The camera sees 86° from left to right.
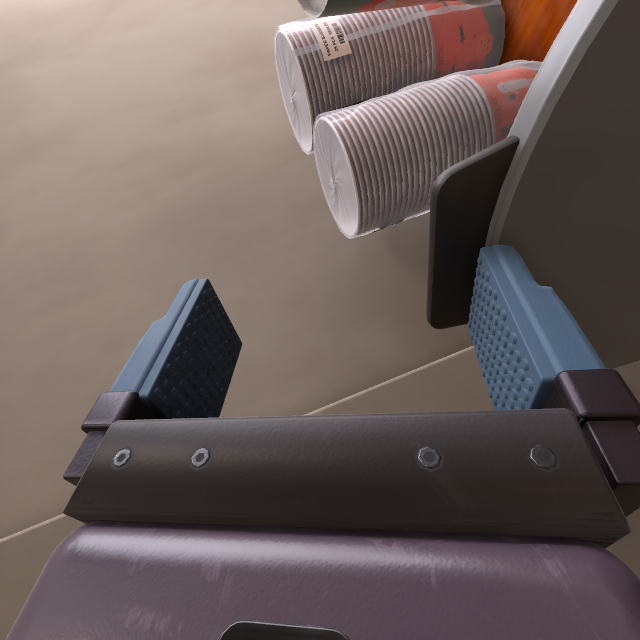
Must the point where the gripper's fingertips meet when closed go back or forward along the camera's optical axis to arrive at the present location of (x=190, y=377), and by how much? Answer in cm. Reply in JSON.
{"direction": "back", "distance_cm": 2.2}

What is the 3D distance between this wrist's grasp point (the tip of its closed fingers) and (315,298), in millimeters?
612

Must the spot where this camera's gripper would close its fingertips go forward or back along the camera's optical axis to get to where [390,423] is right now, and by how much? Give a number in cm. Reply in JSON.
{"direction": "back", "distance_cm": 6.7}

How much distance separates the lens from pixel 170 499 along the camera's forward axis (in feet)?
0.203

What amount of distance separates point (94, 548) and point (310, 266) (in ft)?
2.379

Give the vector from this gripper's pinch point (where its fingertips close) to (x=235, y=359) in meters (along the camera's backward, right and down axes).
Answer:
(-0.012, -0.044, 0.023)

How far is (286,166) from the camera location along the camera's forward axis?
33.53 inches

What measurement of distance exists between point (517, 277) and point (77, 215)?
99.2cm

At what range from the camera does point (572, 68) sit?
0.285ft

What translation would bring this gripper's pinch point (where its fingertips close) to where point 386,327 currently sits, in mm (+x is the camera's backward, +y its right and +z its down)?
(-587, 132, 22)

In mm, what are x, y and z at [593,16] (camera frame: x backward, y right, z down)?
(-82, 66, -73)

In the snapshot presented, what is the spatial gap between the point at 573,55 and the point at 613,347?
6.73 inches

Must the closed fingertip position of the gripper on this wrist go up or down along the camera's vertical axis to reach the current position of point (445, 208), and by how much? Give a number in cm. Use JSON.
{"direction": "up", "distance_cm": 2.9}

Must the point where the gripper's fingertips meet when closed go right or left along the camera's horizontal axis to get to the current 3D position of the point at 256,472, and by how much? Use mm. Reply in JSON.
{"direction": "left", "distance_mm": 20}

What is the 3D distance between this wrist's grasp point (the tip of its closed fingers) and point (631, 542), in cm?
42.0

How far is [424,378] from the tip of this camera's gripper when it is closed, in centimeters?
28.3

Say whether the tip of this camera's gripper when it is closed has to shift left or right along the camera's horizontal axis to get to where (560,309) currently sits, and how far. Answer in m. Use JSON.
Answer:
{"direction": "right", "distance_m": 0.051}

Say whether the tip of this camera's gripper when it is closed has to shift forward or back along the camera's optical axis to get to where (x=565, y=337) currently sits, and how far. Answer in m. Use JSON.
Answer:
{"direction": "back", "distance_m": 0.053}

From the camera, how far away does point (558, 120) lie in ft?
0.310

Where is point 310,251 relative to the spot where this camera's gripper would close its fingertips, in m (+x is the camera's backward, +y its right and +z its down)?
(-0.646, -0.030, -0.150)
